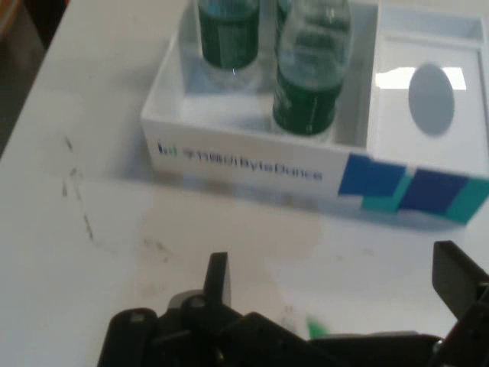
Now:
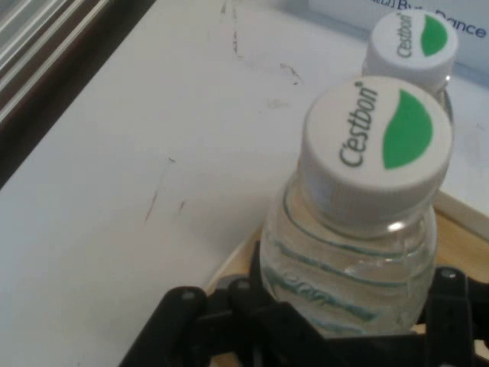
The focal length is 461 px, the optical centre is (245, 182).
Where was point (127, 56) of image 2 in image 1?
out of view
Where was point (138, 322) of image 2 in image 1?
out of view
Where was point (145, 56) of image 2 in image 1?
out of view
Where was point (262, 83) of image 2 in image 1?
[130, 269]
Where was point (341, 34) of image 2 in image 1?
[194, 193]
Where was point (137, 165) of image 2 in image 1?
out of view
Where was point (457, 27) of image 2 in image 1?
[296, 177]
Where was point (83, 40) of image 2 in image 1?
out of view
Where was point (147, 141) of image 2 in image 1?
out of view
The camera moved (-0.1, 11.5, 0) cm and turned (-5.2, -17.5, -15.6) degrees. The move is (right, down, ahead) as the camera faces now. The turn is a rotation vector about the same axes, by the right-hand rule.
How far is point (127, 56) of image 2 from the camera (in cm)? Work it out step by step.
Match in image 1: out of view, so can't triangulate
Depth ≈ 45.2 cm
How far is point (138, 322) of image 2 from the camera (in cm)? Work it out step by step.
Match in image 1: out of view, so can't triangulate
Depth ≈ 32.4 cm
